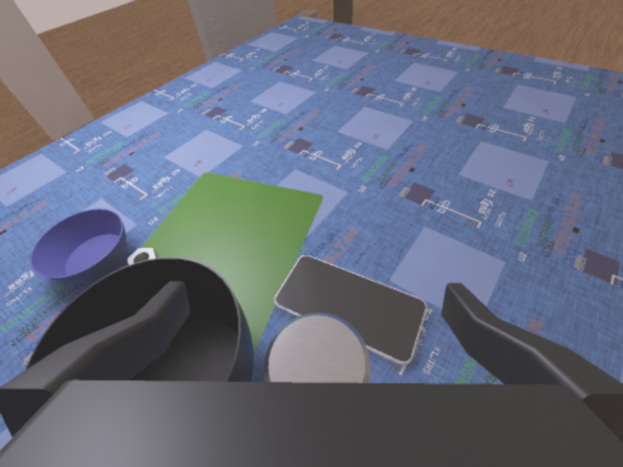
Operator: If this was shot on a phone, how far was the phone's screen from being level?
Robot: 39 degrees
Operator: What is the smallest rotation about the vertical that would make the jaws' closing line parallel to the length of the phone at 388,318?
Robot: 27 degrees
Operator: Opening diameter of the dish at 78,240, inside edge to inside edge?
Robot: 107 mm
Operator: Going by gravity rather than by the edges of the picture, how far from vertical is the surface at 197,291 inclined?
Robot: 8 degrees
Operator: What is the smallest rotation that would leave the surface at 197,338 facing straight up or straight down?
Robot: 0 degrees
